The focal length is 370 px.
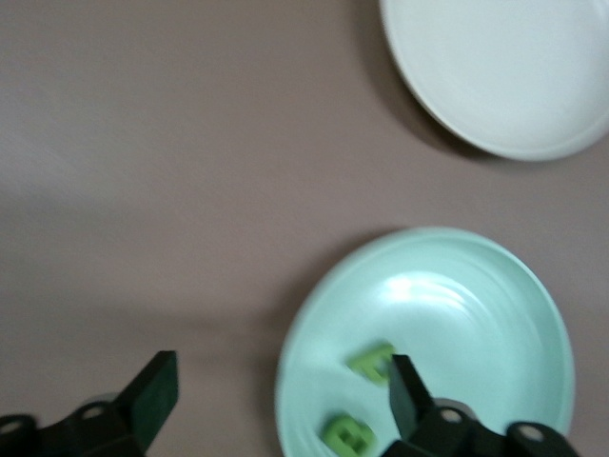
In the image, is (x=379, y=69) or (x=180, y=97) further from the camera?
(x=379, y=69)

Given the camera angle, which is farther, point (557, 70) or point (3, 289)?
point (557, 70)

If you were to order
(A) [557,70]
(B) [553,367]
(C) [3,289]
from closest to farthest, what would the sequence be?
(C) [3,289] → (B) [553,367] → (A) [557,70]

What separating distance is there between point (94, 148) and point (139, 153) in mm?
25

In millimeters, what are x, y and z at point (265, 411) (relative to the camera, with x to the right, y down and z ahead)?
(-27, 113, 231)

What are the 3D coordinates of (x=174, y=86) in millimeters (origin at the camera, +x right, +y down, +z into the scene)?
(-80, -89, 222)

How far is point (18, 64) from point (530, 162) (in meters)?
0.338

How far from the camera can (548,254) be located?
0.907 feet

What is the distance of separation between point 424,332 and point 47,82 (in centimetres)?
27.6

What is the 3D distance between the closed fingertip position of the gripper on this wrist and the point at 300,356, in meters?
0.064

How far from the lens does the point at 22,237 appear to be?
204 mm

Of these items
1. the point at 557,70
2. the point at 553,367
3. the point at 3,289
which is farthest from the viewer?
the point at 557,70

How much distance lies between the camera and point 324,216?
240 mm

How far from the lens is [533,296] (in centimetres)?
24.7

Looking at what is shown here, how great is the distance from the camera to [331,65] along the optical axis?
9.52 inches

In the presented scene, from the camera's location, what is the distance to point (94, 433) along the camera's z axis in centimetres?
9.4

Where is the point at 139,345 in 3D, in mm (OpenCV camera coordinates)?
(-99, 66, 217)

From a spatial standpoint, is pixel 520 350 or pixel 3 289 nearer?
pixel 3 289

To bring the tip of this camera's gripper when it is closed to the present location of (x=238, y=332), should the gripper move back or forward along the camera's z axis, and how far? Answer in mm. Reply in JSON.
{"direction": "forward", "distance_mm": 64}

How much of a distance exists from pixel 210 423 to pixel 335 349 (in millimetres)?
88

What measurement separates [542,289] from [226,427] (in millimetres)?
223

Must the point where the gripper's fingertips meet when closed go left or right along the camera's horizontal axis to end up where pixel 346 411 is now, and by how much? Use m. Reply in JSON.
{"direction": "right", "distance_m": 0.036}

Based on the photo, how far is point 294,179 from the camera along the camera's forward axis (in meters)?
0.236

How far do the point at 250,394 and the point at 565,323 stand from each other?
0.241 metres

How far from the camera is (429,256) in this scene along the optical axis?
0.798 ft

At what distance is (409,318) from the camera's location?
0.806 ft

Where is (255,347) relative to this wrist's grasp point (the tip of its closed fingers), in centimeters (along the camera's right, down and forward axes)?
(-2.2, 1.0, 6.6)
